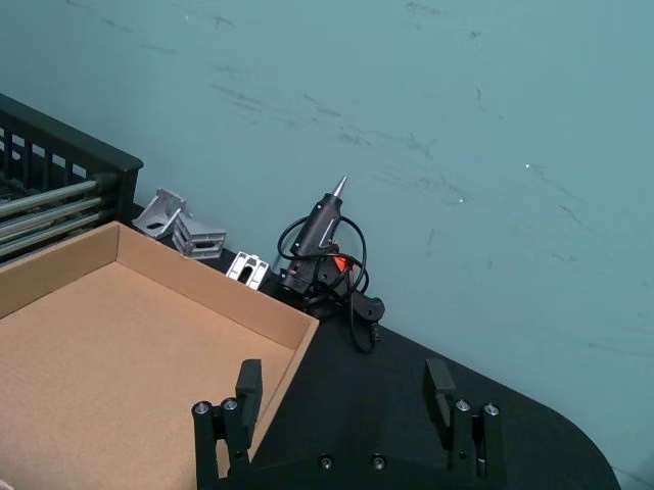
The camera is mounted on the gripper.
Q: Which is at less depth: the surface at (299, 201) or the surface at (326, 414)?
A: the surface at (326, 414)
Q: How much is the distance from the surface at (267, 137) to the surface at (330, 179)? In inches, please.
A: 3.1 inches
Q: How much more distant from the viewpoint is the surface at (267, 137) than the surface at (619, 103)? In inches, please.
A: 3.6 inches
